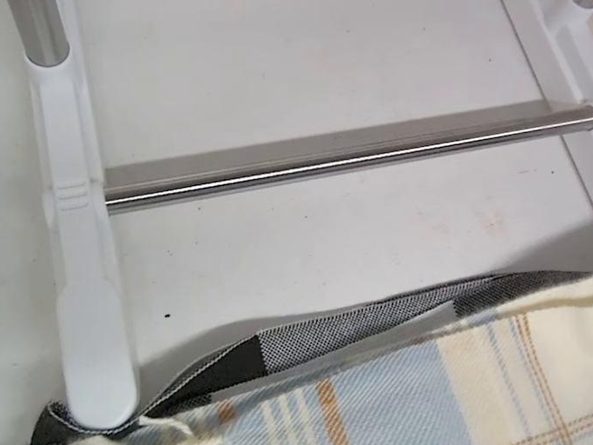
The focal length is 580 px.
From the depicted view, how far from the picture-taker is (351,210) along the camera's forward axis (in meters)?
0.392

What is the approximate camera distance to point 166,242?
0.361m

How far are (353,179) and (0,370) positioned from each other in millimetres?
239

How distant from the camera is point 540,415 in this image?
0.328 metres

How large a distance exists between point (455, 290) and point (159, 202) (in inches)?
7.62

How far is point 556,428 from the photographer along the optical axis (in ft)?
1.071

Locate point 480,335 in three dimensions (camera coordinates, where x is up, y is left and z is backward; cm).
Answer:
(-6.4, -10.9, -33.8)

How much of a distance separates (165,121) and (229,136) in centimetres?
4.3

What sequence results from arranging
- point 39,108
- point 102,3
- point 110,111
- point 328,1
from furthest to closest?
1. point 328,1
2. point 102,3
3. point 110,111
4. point 39,108

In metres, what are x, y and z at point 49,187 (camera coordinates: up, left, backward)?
(0.016, 0.131, -0.319)

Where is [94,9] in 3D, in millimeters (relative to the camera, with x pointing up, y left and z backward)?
(137, 139, -420)

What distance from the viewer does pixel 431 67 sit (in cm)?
45.2

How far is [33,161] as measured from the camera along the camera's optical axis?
367 mm

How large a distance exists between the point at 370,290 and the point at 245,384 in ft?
0.329

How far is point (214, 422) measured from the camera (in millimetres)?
302

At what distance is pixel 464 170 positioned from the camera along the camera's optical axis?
42.0cm

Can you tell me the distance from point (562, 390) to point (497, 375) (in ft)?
0.137

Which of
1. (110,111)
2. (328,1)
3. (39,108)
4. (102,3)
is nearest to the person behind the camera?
(39,108)

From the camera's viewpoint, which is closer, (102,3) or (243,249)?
(243,249)

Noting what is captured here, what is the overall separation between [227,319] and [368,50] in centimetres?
22.3

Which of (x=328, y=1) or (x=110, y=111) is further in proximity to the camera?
(x=328, y=1)

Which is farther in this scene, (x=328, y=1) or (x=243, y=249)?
(x=328, y=1)

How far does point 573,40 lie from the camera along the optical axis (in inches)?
16.90
